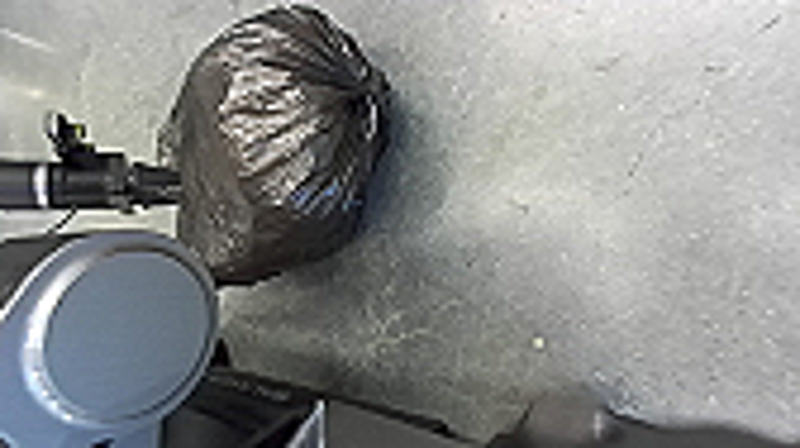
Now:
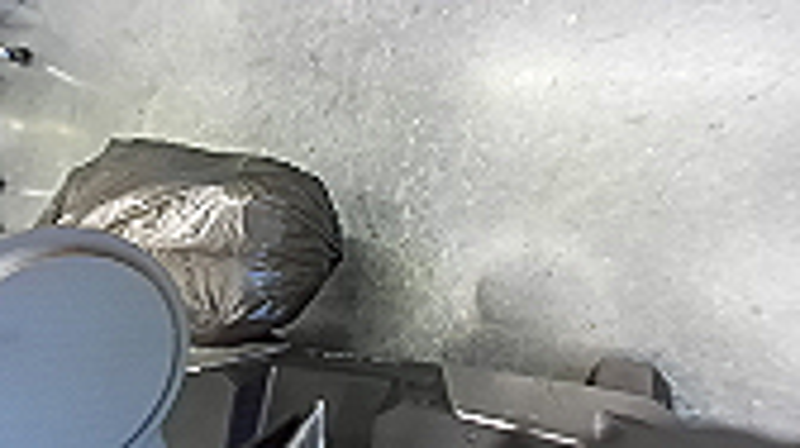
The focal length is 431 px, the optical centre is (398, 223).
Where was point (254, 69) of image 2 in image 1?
[177, 19]
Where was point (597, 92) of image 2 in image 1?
[556, 28]
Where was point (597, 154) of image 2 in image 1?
[554, 114]
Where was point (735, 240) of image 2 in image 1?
[733, 233]
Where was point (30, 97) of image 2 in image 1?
out of view
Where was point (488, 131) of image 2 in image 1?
[422, 86]
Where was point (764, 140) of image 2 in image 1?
[783, 88]
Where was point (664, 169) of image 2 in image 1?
[640, 133]
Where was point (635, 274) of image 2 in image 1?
[598, 275]
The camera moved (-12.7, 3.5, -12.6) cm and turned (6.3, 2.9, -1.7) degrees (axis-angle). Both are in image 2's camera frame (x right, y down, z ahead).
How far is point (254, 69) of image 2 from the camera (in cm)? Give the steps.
In image 1: (177, 19)
Lens distortion: small
With the camera's turn undone = (177, 19) rotated by (-6.3, -2.9, 1.7) degrees = (165, 63)
Parallax in x = 165 − 254 = -89 px
Pixels from centre = 165 − 398 = -233 px
Depth = (focal length × move right − pixels from centre × move ahead) / parallax = (431 × (-12.7) − (-233) × (-12.6)) / (-89) = (-5473.7 − 2935.8) / (-89) = -8409.5 / (-89) = 94.5 cm
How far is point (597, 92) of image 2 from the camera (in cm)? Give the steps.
In image 1: (556, 28)
Lens distortion: small
With the camera's turn undone = (556, 28) rotated by (-6.3, -2.9, 1.7) degrees = (530, 89)
Parallax in x = 530 − 597 = -67 px
Pixels from centre = 530 − 398 = 132 px
Depth = (focal length × move right − pixels from centre × move ahead) / parallax = (431 × (-12.7) − 132 × (-12.6)) / (-67) = (-5473.7 − (-1663.2)) / (-67) = -3810.5 / (-67) = 56.9 cm
